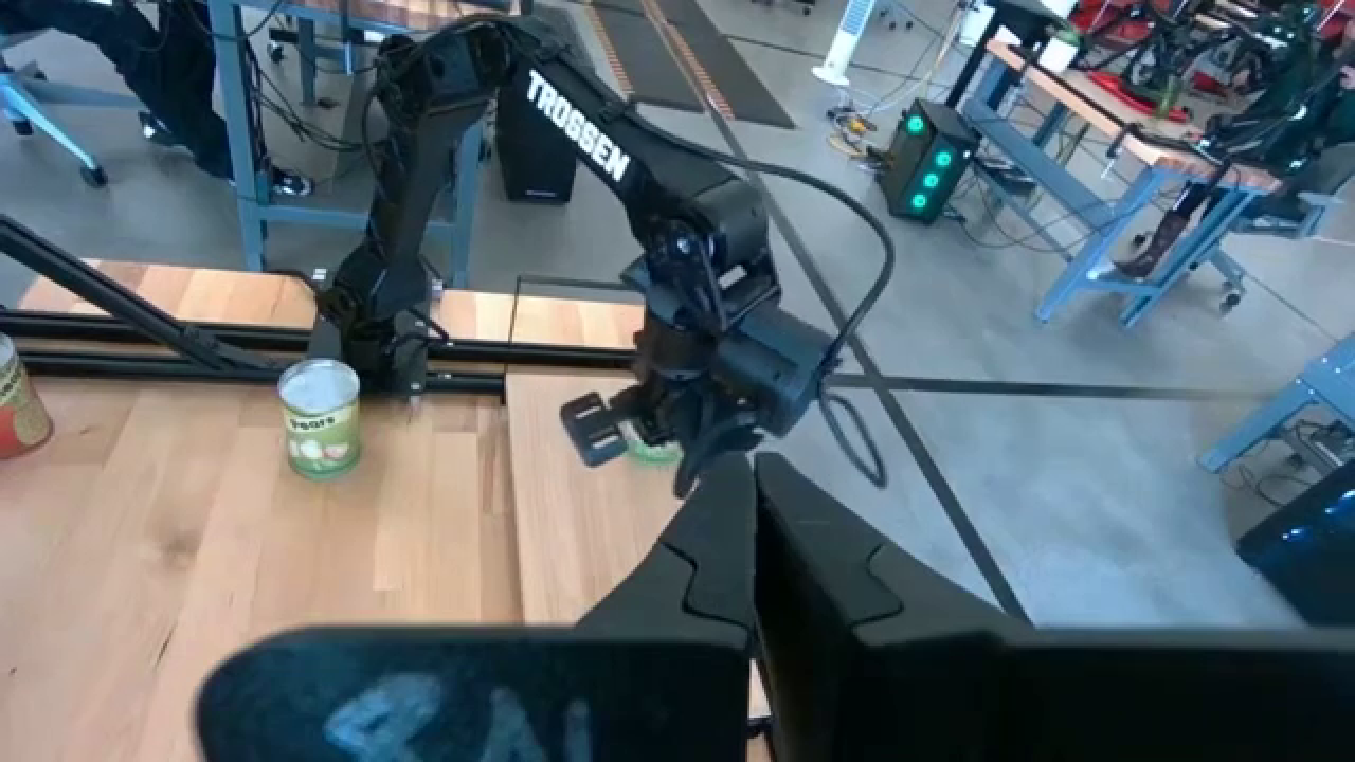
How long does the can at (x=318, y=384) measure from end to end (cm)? 11.9 centimeters
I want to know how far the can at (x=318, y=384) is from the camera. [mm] 635 millimeters
